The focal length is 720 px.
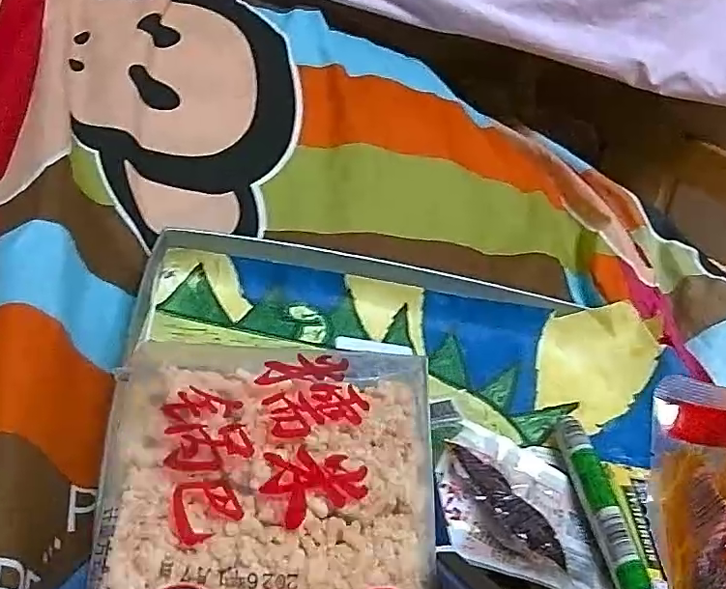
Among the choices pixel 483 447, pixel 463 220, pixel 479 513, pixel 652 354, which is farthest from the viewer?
pixel 463 220

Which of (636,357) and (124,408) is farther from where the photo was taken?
(636,357)

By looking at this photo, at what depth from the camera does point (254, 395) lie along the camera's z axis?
0.542 feet

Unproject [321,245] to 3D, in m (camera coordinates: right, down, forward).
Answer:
(-0.028, -0.034, 0.497)

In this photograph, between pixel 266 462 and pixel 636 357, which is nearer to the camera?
pixel 266 462

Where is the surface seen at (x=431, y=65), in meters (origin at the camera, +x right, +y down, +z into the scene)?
(0.076, -0.241, 0.726)

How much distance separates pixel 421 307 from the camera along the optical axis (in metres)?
0.478

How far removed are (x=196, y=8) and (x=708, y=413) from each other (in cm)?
51.8

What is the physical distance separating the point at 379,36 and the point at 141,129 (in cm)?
30.3

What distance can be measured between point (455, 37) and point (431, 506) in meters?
0.645

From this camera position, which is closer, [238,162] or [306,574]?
[306,574]

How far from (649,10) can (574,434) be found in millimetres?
494

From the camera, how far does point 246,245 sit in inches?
17.40

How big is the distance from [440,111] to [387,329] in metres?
0.246

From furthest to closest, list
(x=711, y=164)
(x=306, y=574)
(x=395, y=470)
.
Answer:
(x=711, y=164) > (x=395, y=470) > (x=306, y=574)

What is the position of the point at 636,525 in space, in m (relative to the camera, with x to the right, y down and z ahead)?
(0.149, 0.117, 0.348)

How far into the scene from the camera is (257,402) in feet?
0.537

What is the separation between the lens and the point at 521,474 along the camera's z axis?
37.3 centimetres

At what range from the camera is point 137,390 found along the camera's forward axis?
0.158 meters

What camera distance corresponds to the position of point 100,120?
0.461 meters

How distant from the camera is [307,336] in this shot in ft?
1.420

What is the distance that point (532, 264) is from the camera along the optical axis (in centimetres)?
56.8

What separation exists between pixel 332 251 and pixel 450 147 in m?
0.191
